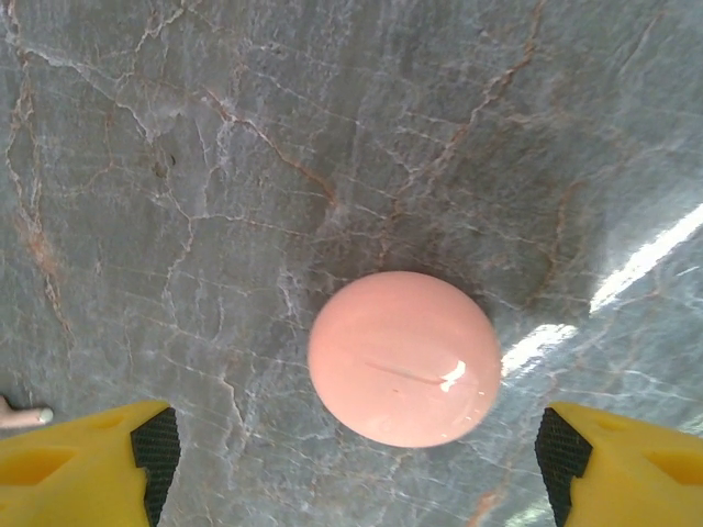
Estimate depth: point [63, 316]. 149 mm
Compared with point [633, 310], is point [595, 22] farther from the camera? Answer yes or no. no
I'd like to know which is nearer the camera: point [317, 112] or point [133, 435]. point [133, 435]
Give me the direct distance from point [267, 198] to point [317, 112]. 26 mm
